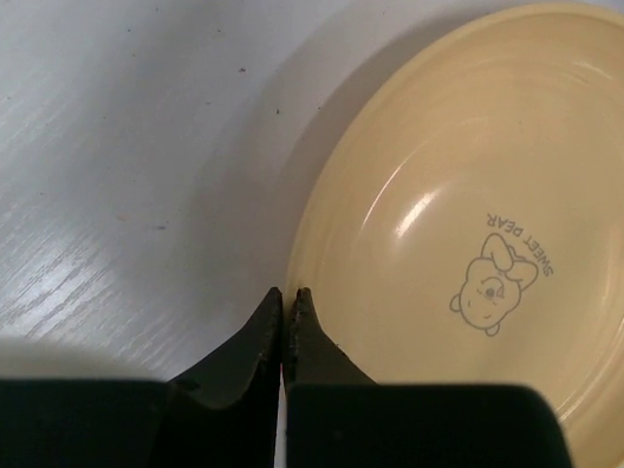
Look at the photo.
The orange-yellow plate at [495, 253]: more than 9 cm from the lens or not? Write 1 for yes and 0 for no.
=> 1
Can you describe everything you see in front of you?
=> A shiny, pale yellow dish with a cartoon bear and the words "SWEET DEAR" printed on it sits on a whitish, scuffed surface with small dark specks. My dark gripper fingers are at the bottom, with their tips at the dish's rim. A blurry pale shape is also visible at the lower left.
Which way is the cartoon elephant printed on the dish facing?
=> It's a cartoon bear, not an elephant.
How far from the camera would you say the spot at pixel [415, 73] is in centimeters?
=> 14.6 cm
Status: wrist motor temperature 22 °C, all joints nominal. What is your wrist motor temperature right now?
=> 22 °C
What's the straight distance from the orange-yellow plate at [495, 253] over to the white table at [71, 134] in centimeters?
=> 15.3 cm
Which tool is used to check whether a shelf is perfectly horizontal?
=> A spirit level.
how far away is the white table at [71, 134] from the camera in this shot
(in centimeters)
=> 13.8 cm
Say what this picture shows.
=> It shows my dark gripper at the rim of a pale yellow dish printed with a cartoon bear, on a whitish surface.
